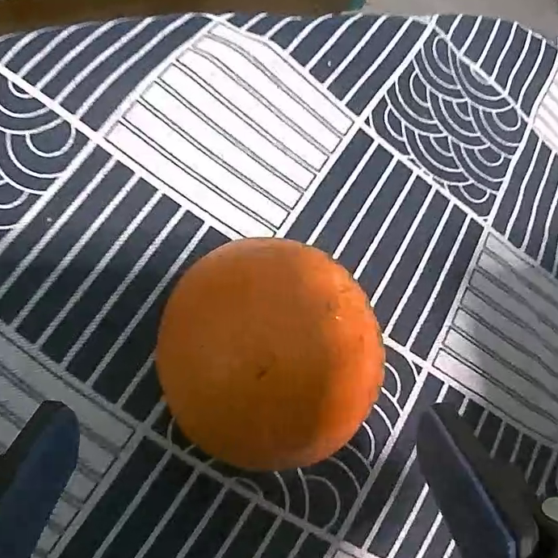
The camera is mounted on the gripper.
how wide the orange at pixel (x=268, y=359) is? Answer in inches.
2.2 inches
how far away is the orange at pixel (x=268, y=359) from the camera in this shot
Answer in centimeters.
10.8 centimeters
